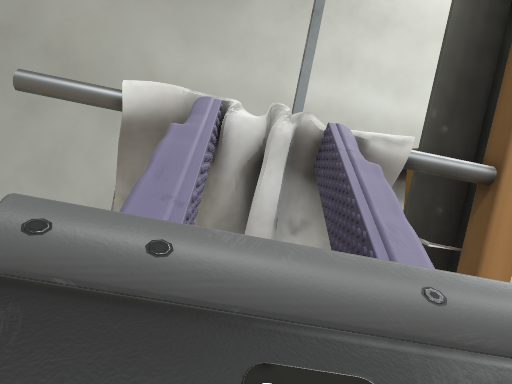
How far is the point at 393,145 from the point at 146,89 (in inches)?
4.47

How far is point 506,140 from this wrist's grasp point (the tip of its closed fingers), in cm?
11.4

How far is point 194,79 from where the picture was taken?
62.06 inches

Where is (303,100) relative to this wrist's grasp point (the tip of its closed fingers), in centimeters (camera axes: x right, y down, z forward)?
(13.8, -25.1, 102.6)

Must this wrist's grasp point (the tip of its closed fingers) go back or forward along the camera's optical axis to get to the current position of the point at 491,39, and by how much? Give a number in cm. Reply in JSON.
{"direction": "forward", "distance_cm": 5.5}

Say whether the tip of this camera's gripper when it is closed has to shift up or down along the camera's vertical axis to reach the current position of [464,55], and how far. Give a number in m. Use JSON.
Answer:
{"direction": "up", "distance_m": 0.055}

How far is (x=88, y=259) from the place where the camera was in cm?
6.4

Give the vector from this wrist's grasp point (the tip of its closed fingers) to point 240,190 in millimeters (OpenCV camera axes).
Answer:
(-13, 26, 0)

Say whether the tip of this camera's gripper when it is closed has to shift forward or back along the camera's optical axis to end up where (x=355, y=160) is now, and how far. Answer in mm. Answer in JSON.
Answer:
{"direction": "back", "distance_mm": 38}

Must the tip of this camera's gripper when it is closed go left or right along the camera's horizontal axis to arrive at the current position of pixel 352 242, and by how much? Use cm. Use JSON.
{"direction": "right", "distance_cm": 2.2}

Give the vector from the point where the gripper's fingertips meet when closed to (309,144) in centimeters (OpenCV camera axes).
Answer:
(1.9, 0.4, 0.2)

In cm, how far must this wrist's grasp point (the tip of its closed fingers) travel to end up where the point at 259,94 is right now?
146.0

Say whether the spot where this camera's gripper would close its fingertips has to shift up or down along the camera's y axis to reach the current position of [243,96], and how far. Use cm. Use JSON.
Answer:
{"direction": "up", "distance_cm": 35.5}

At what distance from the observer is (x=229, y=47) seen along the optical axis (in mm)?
1574

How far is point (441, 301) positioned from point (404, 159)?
12.0cm

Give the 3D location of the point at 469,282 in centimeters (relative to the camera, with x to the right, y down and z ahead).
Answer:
(4.2, 1.8, 7.9)

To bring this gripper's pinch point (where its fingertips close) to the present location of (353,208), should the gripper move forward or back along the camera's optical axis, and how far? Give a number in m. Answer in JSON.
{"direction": "back", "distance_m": 0.061}

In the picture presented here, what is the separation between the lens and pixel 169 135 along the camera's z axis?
5.25 inches

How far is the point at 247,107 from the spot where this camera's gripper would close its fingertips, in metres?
1.450

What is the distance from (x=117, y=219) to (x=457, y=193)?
0.228m
